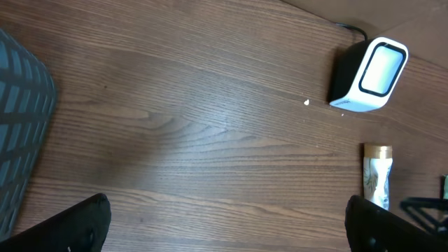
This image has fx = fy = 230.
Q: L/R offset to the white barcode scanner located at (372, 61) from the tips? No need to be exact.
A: 25 centimeters right.
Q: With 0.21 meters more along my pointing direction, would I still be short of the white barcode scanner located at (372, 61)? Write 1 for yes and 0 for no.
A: 1
